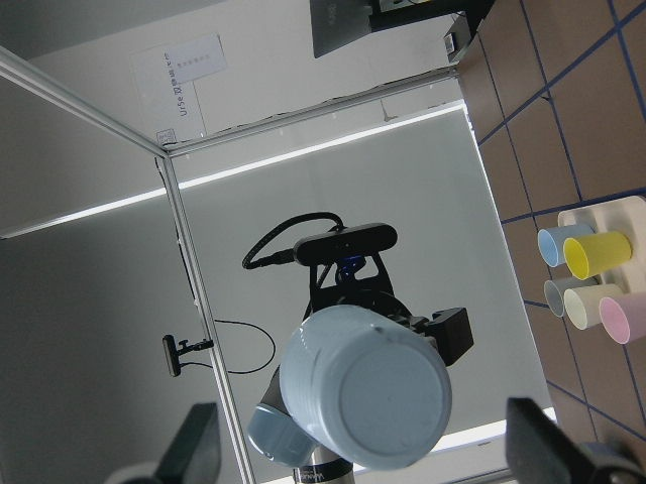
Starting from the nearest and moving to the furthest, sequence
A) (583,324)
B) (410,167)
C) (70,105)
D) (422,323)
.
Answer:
(422,323), (583,324), (70,105), (410,167)

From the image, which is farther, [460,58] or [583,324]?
[460,58]

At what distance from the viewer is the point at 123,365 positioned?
2.588 metres

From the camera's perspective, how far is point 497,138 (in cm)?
123.2

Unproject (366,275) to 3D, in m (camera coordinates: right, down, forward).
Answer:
(0.040, 0.033, 0.452)

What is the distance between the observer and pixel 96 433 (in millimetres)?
2589

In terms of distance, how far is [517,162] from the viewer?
1.152 m

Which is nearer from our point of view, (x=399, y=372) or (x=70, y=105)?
(x=399, y=372)

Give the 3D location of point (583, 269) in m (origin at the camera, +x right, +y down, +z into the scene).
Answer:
(0.450, 0.048, 0.814)

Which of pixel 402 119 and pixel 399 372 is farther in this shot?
pixel 402 119

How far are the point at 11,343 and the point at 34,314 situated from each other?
0.713 feet

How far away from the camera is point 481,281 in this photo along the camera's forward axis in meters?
2.498

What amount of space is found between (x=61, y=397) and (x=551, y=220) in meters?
2.681

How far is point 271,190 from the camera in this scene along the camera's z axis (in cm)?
258.3

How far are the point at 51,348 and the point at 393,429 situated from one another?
9.477 ft

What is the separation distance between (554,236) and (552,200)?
0.536ft

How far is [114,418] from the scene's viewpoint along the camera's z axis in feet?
8.477

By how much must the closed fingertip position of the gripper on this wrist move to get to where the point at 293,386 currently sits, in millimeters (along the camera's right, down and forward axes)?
(-33, 37, 148)

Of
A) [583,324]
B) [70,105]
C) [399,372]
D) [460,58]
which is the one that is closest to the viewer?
[399,372]

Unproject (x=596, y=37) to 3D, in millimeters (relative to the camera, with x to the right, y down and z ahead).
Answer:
(426, -322, 734)

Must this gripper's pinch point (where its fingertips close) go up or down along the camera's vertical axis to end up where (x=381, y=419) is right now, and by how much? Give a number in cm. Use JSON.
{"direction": "down", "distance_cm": 3.6}

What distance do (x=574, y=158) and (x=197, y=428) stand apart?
0.942 metres

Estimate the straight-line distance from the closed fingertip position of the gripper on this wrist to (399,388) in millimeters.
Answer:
94

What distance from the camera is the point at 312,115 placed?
1414 millimetres

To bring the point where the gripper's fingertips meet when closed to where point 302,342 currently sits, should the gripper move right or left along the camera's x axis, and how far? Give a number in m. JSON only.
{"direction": "left", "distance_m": 0.027}

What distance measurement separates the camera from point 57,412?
2.608 meters

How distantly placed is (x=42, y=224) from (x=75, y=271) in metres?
0.329
